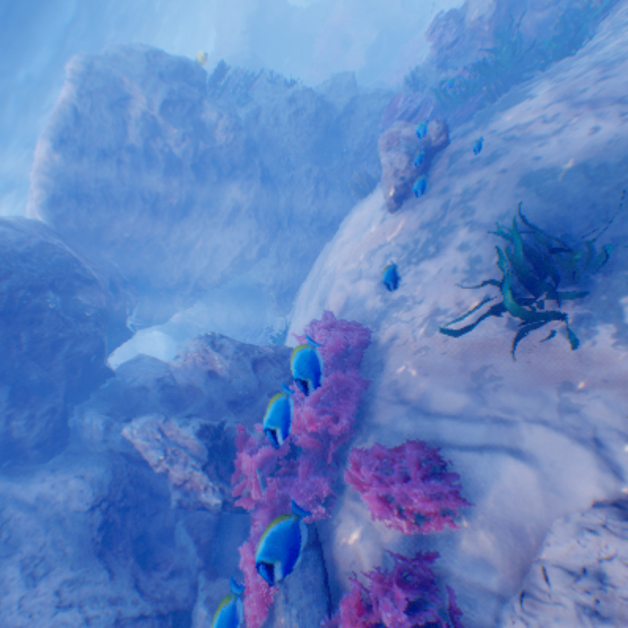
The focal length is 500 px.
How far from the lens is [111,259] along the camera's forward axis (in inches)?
576

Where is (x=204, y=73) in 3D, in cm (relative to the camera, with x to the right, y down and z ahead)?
(-359, -779, 1650)

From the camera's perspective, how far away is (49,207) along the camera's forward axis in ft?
42.5

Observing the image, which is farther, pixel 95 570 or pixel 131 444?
pixel 131 444

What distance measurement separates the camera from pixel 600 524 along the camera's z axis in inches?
188

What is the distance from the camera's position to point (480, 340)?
6570 millimetres

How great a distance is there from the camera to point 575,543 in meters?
4.78

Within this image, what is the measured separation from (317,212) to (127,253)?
19.7 ft

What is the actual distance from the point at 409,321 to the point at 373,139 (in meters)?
9.49

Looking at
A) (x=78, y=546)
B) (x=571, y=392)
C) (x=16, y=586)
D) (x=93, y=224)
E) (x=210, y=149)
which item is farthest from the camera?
(x=210, y=149)

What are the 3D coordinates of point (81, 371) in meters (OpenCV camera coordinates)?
(-5.04, 1.25, 10.68)

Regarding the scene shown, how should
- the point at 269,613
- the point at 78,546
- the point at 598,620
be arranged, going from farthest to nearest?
the point at 78,546 > the point at 269,613 > the point at 598,620

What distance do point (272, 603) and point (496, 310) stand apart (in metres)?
4.70

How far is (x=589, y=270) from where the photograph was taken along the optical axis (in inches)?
243

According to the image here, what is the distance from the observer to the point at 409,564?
539cm

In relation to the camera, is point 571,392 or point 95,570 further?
point 95,570

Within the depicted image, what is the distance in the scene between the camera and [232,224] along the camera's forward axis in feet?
51.1

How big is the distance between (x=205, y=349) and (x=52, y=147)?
772 centimetres

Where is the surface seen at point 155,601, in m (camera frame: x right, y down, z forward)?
(-2.37, 4.29, 7.30)

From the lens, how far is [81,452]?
10267 mm

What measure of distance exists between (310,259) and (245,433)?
905cm

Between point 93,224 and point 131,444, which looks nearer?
point 131,444

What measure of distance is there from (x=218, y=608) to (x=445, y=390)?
142 inches
